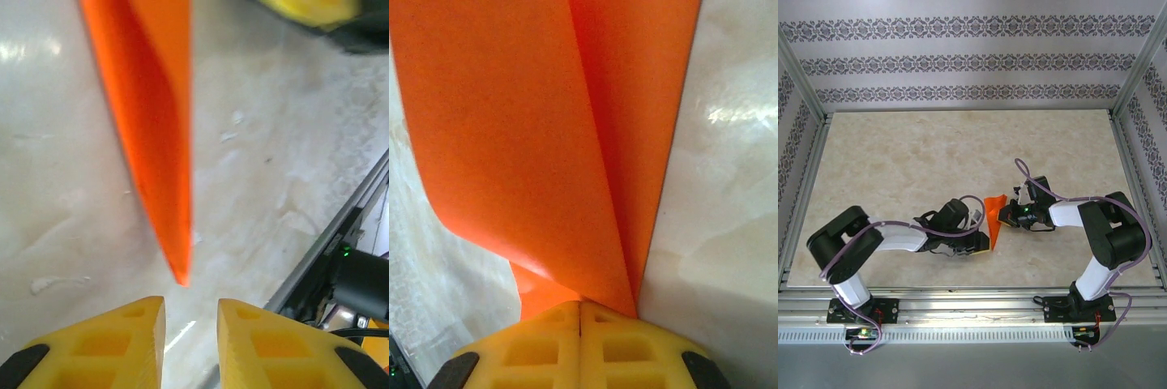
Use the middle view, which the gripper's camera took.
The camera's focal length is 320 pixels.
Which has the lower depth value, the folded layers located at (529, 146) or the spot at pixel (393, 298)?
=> folded layers located at (529, 146)
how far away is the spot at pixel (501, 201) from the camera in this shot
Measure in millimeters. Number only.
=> 76
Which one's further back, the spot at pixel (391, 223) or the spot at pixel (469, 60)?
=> spot at pixel (391, 223)
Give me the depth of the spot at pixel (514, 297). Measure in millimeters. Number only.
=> 127
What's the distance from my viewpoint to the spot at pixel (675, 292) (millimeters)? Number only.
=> 69
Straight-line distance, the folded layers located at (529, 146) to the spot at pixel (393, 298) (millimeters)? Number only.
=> 403
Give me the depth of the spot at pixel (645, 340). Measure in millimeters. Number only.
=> 69
